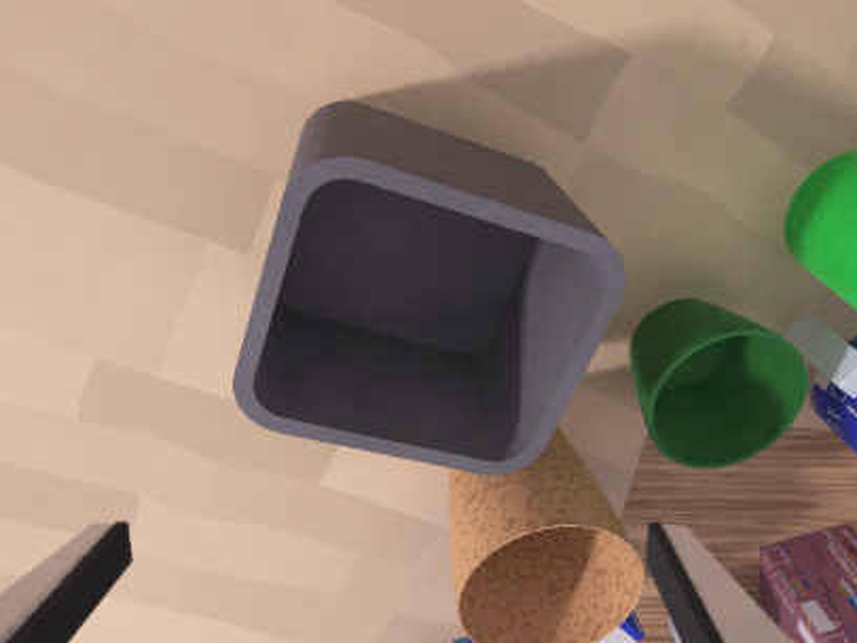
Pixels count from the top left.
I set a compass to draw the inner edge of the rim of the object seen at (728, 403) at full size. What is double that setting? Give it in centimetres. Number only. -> 8.2
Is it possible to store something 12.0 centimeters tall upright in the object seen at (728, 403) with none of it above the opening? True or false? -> false
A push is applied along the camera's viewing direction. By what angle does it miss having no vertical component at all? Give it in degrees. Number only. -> 61
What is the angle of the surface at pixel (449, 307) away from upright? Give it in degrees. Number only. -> 90
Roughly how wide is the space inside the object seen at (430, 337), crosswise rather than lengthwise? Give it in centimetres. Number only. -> 10.5
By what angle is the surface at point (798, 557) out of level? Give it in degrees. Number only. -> 90
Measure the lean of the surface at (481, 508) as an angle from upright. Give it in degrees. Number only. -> 4
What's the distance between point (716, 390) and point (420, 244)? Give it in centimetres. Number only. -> 20.4
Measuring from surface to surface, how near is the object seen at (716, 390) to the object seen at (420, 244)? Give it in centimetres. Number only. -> 6.4
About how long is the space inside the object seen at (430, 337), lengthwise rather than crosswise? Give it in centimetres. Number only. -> 12.3
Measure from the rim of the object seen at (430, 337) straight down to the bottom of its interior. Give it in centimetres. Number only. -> 9.5
